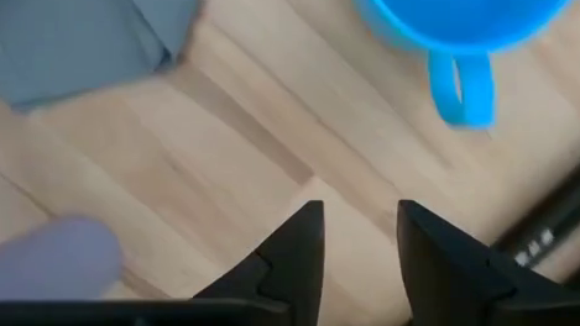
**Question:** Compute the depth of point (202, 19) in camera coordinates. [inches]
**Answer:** about 9.4 in

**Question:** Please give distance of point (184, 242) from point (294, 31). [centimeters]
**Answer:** about 15.5 cm

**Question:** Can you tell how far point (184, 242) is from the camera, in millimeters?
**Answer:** about 279 mm

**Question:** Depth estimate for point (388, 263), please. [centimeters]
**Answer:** about 26.9 cm

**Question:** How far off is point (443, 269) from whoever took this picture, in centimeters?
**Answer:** about 7.4 cm

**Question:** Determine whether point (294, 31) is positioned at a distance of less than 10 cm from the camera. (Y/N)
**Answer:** N

